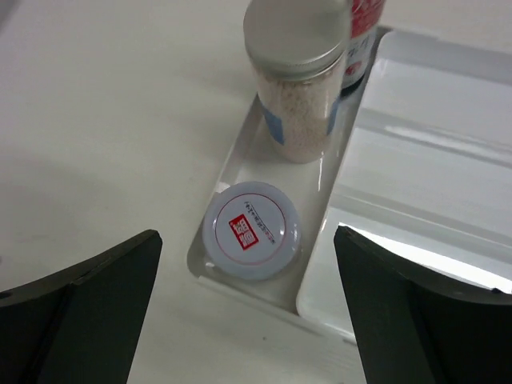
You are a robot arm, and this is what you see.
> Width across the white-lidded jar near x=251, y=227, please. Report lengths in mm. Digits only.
62
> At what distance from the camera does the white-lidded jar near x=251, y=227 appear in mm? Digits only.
196
